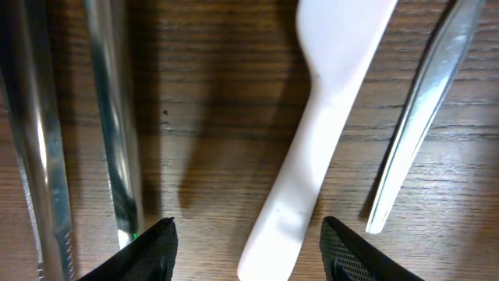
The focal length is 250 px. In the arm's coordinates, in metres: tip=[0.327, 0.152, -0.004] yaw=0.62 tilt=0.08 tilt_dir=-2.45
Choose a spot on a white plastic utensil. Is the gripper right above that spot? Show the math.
White plastic utensil: at (340, 24)
Where the gripper would land: (249, 215)
Gap right in the picture ≈ 0.023 m
Gap up in the picture ≈ 0.071 m
Picture right, in the arm's axes = (cos(yaw), sin(yaw)) = (cos(0.62), sin(0.62)) = (0.814, 0.581)
Picture up, in the arm's axes = (-sin(yaw), cos(yaw)) = (-0.581, 0.814)
Move = gap right × picture right + gap up × picture up = 0.023 × (0.814, 0.581) + 0.071 × (-0.581, 0.814) = (-0.023, 0.071) m
Target = tip + move = (0.327, 0.152) + (-0.023, 0.071) = (0.304, 0.223) m
Distance to move = √((-0.023)² + 0.071²) = 0.075 m
Lined up (within 0.02 m)? 0.075 ≥ 0.02, so no
